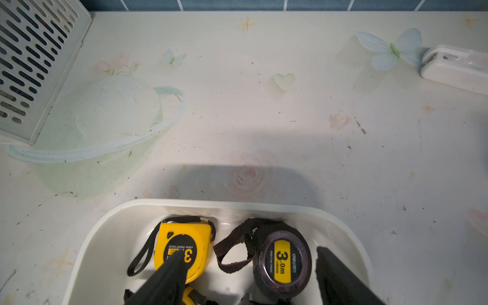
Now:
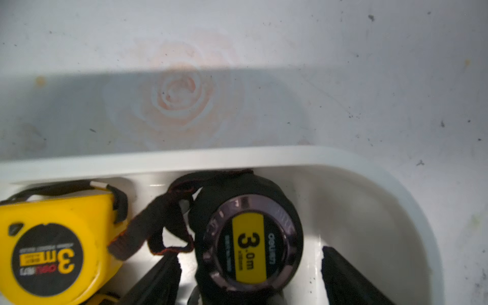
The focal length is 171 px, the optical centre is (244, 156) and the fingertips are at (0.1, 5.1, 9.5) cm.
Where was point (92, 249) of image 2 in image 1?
[201, 251]
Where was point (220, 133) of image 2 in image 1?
[266, 199]
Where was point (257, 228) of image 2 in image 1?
[287, 249]
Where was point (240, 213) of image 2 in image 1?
[278, 239]
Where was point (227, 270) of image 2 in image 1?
[270, 271]
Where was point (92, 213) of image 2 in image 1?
[204, 232]
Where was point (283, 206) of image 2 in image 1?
[301, 239]
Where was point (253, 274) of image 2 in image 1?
[283, 277]
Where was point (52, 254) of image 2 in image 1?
[182, 250]
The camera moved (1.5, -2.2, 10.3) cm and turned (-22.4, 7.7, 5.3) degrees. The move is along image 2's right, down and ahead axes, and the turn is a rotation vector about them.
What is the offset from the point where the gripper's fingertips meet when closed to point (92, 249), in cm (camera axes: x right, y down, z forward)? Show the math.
Match in image 1: (201, 251)
Lens distortion: small
Corrected for the turn = (201, 251) rotated by (22.4, -7.7, -5.3) degrees = (188, 182)
Parallax in x = 188 − 92 = 96 px
Pixels from centre = 188 − 244 = -56 px
Depth = (focal length × move right − pixels from centre × move ahead) / parallax = (171 × 1.5 − (-56) × 10.3) / 96 = (256.5 − (-576.8)) / 96 = 833.3 / 96 = 8.7 cm
Right of the camera ≈ -7.8 cm
Down from the camera ≈ 4.4 cm
Offset = (right, down, depth) − fingertips = (-7.8, 4.4, 8.7) − (0.1, 5.1, 9.5) = (-7.9, -0.7, -0.8) cm
Between the fingers? no
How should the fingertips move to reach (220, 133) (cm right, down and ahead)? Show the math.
Match in image 1: (266, 199)
Lens distortion: small
Corrected for the turn = (266, 199) rotated by (22.4, -7.7, -5.3) degrees = (243, 130)
Parallax in x = 243 − 220 = 23 px
Pixels from centre = 243 − 244 = -1 px
Depth = (focal length × move right − pixels from centre × move ahead) / parallax = (171 × 1.5 − (-1) × 10.3) / 23 = (256.5 − (-10.3)) / 23 = 266.8 / 23 = 11.6 cm
Right of the camera ≈ -1.7 cm
Down from the camera ≈ -1.4 cm
Offset = (right, down, depth) − fingertips = (-1.7, -1.4, 11.6) − (0.1, 5.1, 9.5) = (-1.8, -6.5, 2.1) cm
Between the fingers? no
